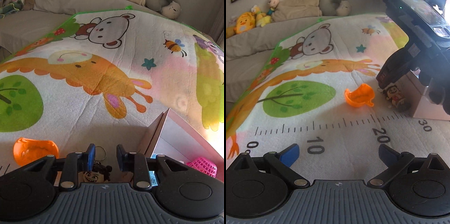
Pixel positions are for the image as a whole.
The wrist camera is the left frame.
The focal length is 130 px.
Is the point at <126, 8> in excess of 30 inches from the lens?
no
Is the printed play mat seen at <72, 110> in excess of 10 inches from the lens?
no
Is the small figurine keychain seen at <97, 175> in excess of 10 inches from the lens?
no
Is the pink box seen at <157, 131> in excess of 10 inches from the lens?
no
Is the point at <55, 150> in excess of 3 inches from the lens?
yes
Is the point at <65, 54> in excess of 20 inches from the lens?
no
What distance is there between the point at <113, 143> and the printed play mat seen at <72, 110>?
3.5 inches
